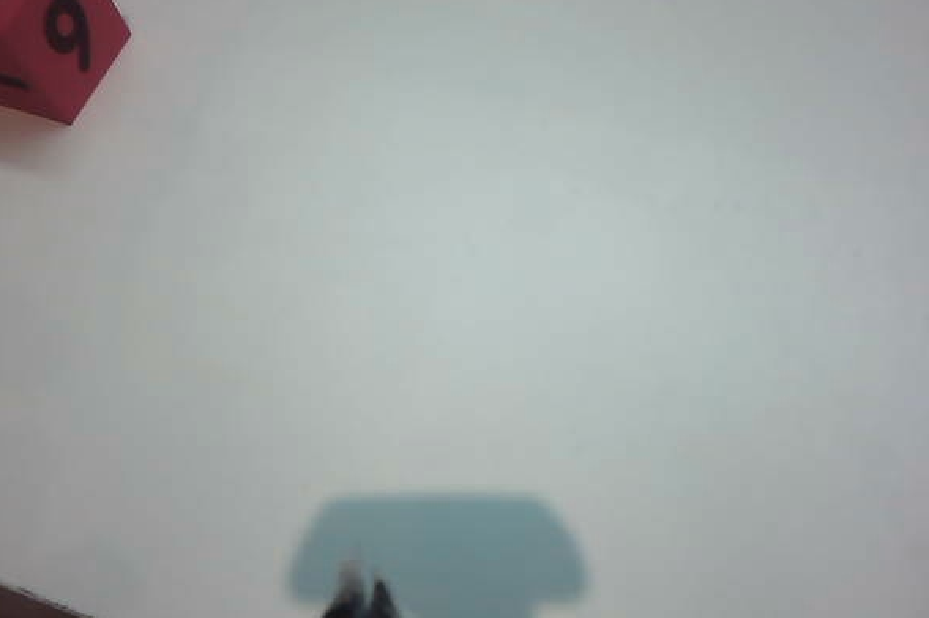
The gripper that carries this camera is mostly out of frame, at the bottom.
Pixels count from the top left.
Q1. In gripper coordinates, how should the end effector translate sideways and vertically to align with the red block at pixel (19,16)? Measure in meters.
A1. Left 0.141 meters and up 0.040 meters

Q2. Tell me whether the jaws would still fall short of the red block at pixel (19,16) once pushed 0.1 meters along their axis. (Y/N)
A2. Y

